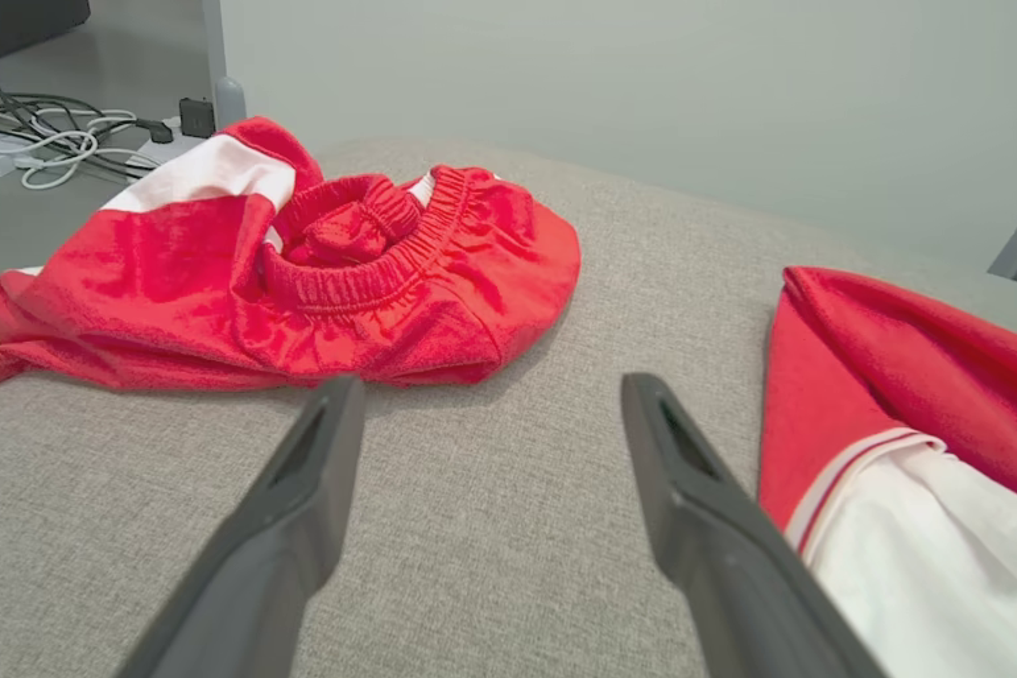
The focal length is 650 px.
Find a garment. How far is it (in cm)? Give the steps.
Location: (252, 276)
Edges: (56, 252), (579, 259)
Apparent size = sqrt((579 - 56)^2 + (259 - 252)^2) = 523 px
Physical size ≈ 22.2 cm
Depth = focal length * physical size / apparent size = 650 * 22.2 / 523 = 27.6 cm
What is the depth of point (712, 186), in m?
0.727
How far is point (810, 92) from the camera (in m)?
0.648
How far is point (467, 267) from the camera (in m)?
0.269
